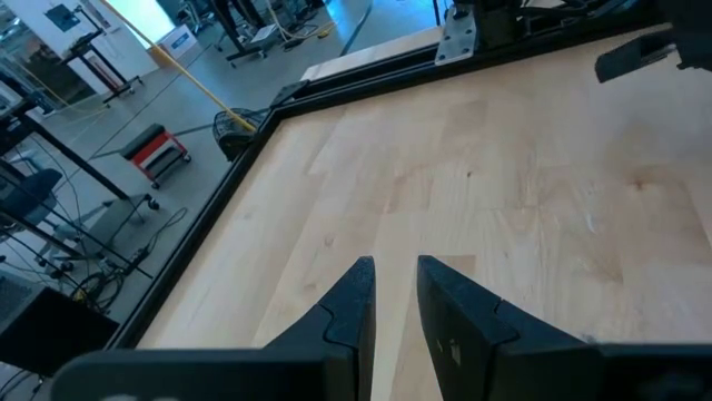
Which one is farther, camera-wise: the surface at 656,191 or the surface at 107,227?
the surface at 107,227
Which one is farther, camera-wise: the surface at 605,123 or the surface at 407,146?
the surface at 407,146
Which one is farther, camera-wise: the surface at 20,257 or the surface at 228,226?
the surface at 20,257
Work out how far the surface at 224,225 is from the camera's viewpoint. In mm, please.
471 millimetres
